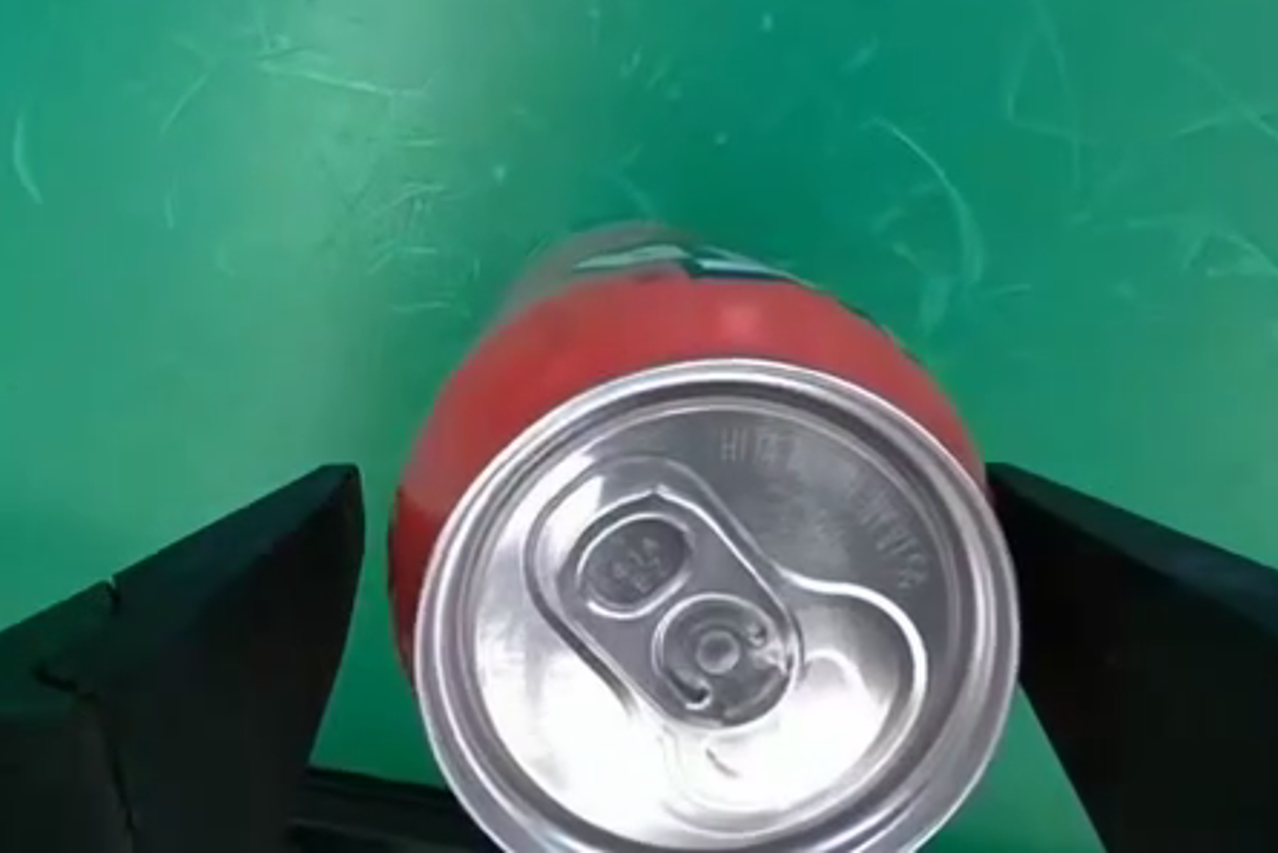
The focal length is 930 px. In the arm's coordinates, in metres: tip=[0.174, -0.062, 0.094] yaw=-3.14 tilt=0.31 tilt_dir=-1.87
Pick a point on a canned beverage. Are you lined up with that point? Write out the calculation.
Canned beverage: pixel (707, 604)
Where the gripper would land: (666, 507)
Offset right in the picture ≈ 0.002 m
Offset up in the picture ≈ -0.006 m
Picture right, in the arm's axes = (cos(yaw), sin(yaw)) = (cos(-3.14), sin(-3.14)) = (-1.000, -0.002)
Picture up, in the arm's axes = (-sin(yaw), cos(yaw)) = (0.002, -1.000)
Move = offset right · picture right + offset up · picture up = 0.002 · (-1.000, -0.002) + (-0.006) · (0.002, -1.000) = (-0.002, 0.006) m
Target = tip + move = (0.174, -0.062) + (-0.002, 0.006) = (0.172, -0.056) m
Distance to move = √((-0.002)² + 0.006²) = 0.006 m
Lined up (within 0.02 m)? 0.006 < 0.02, so yes
